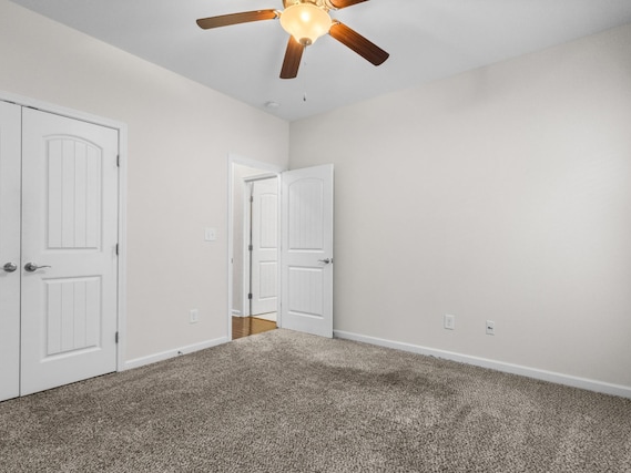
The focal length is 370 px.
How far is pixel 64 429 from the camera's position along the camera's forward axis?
2.17m

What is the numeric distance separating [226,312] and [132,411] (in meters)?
1.66

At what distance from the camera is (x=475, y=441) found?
2.01 metres

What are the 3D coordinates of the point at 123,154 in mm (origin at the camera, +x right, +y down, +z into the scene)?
(-1617, -693, 3148)

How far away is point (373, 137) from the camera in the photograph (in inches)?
157

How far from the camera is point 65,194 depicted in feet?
9.26

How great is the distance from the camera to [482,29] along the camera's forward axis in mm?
2693

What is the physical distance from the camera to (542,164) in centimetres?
294

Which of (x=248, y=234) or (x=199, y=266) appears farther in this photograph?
(x=248, y=234)

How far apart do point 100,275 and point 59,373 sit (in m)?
0.77

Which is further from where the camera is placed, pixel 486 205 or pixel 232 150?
pixel 232 150

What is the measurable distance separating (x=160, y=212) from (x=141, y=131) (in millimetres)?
725

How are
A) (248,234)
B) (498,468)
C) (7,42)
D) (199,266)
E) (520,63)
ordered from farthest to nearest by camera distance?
(248,234) → (199,266) → (520,63) → (7,42) → (498,468)

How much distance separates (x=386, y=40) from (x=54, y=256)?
3.00 m

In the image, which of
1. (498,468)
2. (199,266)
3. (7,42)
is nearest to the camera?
(498,468)

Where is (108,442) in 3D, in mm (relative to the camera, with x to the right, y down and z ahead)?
(-1123, 1119, 2026)

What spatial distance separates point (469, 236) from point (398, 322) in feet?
3.75

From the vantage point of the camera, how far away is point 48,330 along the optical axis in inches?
108

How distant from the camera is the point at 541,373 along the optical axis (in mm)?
2924

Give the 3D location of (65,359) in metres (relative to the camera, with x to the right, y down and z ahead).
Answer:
(-1.88, 0.93, 2.83)

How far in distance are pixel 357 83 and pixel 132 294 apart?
2871mm

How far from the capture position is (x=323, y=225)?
4276mm

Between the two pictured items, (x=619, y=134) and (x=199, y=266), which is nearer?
(x=619, y=134)
